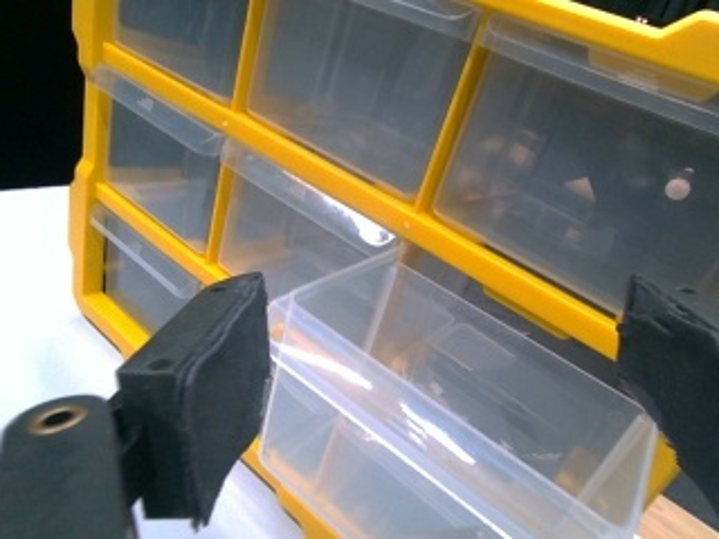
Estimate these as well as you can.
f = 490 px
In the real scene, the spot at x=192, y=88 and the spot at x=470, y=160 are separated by 6.8 in, point to point.
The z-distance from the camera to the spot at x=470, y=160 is 7.6 in.
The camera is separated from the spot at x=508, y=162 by 7.3 in.
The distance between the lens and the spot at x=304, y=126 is 9.5 in.
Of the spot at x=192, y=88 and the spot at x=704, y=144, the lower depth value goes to the spot at x=704, y=144.
